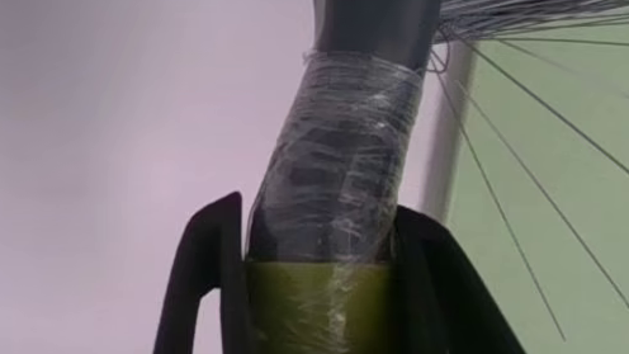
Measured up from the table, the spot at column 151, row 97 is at 0.0 inches.
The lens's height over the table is 13.0 inches.
